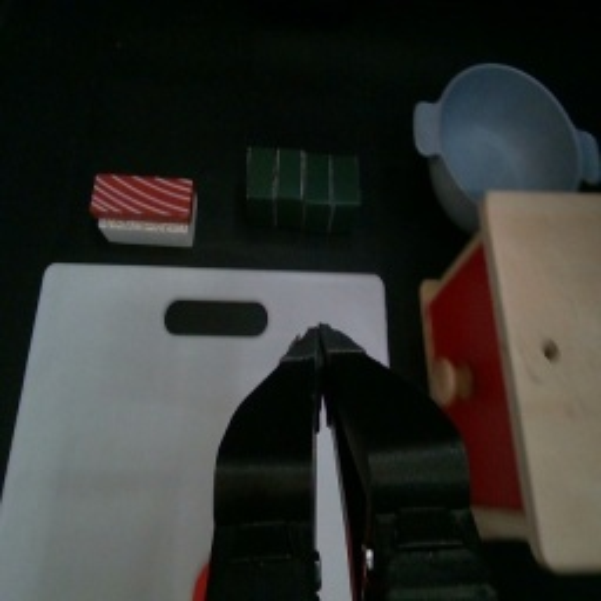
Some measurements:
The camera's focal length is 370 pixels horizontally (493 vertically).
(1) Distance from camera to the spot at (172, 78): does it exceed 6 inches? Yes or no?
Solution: yes
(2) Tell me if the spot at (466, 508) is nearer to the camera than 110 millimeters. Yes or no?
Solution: yes
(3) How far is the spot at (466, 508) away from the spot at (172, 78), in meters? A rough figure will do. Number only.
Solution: 0.39
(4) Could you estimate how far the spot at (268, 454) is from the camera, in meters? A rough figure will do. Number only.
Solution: 0.07
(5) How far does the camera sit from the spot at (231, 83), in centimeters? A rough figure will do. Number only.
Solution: 37
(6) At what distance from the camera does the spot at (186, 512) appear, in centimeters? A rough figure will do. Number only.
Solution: 26
